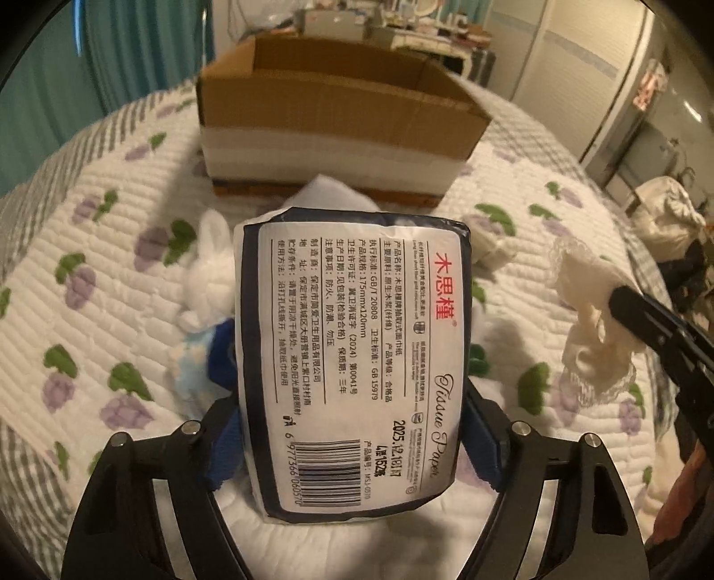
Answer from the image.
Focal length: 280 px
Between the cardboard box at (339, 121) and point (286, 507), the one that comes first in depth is point (286, 507).
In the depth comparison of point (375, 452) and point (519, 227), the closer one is point (375, 452).
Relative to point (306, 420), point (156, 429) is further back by 0.054 meters.
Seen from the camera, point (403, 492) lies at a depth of 0.083 meters.
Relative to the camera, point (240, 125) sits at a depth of 0.149 meters.
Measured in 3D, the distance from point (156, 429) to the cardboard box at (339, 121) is 0.241 meters.
